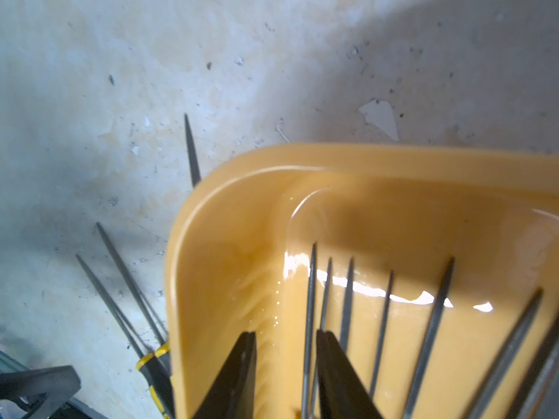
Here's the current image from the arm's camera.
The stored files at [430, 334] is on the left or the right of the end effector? right
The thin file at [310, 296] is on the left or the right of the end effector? right
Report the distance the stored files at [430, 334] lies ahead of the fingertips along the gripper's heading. 1.6 cm
